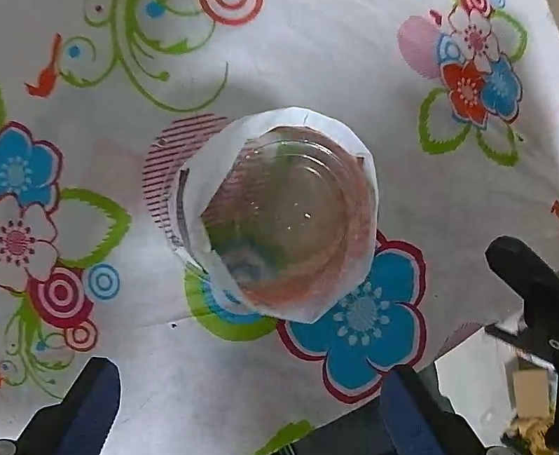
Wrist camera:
**Question:** Looking from the camera, how much further away is the spot at (501, 44) than the flowered tablecloth @ (138, 58)?
**Answer:** 5.5 centimeters.

**Question:** Give the depth of the white paper sleeve @ (284, 223) relative to the camera.
**Answer:** 13.1 centimeters.

**Question:** Tell me how far into the scene the spot at (66, 146) sits, measured from the camera.
**Answer:** 17.4 centimeters.

**Question:** Compare the spot at (307, 400) with the spot at (131, 269): which one is closer to the camera?
**Answer:** The spot at (131, 269).

**Question:** From the camera, how far is the spot at (60, 276)?
**Answer:** 17.7 centimeters.

**Question:** How far is the white paper sleeve @ (284, 223) to the flowered tablecloth @ (138, 58)?
**Answer:** 11.1 centimeters.

